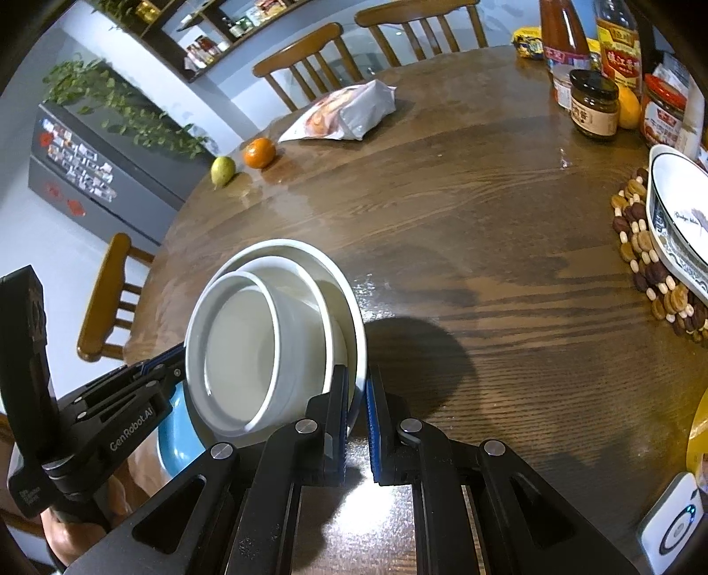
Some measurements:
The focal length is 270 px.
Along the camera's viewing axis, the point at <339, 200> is 302 millimetres out.
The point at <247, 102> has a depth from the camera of 1155 millimetres.
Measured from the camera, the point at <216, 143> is 1230 millimetres away.
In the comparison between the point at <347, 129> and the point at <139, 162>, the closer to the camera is the point at <347, 129>.
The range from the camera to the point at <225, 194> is 496 millimetres.
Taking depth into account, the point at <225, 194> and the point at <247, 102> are 1165 millimetres apart.
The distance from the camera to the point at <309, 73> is 886 millimetres.
